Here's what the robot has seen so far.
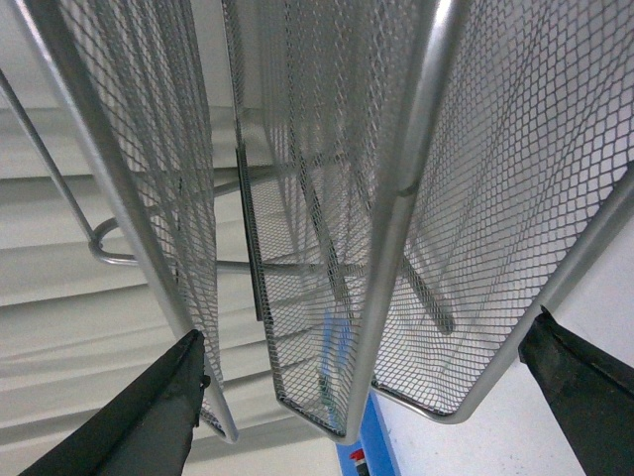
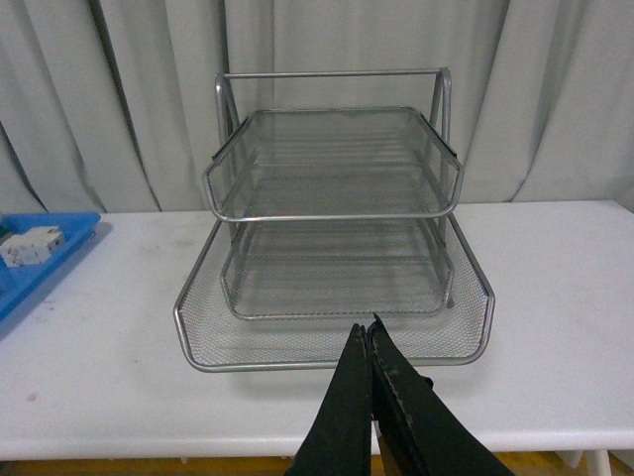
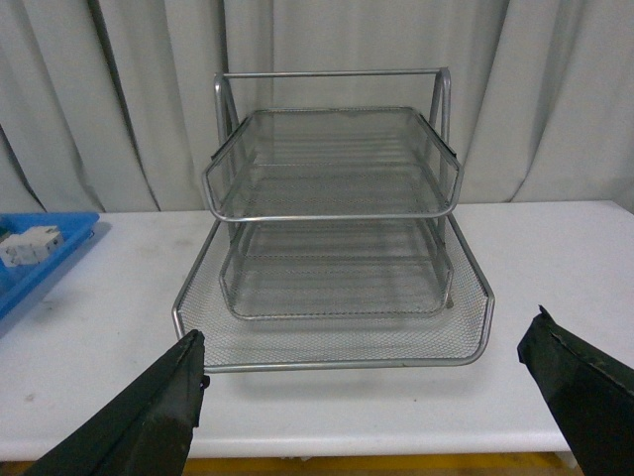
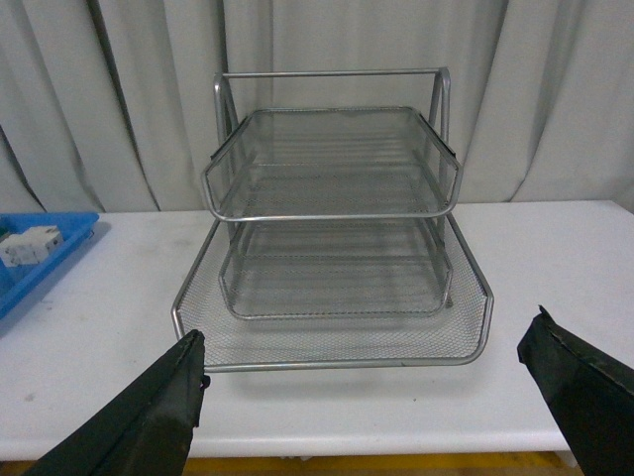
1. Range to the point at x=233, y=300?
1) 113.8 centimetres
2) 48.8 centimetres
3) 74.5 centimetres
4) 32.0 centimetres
2
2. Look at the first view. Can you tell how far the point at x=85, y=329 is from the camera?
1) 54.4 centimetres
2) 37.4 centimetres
1
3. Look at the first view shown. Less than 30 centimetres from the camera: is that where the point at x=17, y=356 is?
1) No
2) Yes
1
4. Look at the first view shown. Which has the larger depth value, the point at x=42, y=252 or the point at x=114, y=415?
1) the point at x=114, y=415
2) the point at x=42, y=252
2
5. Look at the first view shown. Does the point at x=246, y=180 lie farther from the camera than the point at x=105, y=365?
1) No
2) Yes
1
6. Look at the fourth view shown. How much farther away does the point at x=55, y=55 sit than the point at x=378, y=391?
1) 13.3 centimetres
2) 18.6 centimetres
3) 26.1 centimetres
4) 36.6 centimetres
2
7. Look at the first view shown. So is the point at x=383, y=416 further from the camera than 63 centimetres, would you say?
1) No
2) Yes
1
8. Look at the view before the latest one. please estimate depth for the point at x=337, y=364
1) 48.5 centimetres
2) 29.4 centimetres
2
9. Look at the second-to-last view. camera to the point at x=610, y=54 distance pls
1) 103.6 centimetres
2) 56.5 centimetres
2
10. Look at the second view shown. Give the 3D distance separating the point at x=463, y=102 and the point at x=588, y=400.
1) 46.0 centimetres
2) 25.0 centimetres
1
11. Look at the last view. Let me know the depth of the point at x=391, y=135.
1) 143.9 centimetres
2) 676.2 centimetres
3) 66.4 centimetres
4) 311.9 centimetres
3
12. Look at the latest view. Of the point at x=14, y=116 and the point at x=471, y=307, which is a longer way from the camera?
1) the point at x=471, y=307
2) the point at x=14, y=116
2
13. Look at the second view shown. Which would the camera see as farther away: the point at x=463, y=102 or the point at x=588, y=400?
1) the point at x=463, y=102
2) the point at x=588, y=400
1
